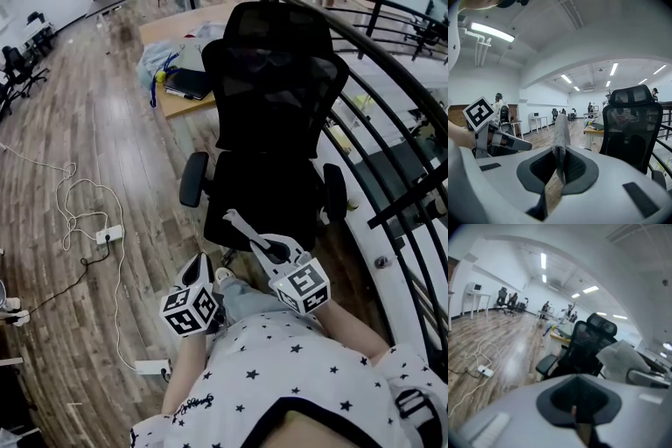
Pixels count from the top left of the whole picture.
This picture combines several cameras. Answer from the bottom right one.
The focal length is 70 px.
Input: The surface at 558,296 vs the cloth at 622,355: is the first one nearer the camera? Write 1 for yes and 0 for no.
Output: 0
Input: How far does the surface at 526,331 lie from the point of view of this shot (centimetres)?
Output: 245.5
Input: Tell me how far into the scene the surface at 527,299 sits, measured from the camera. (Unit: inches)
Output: 203.7
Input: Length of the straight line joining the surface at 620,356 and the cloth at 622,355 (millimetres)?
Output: 6
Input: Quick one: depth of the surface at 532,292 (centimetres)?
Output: 524.9
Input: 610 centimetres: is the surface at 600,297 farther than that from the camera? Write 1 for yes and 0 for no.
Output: 0
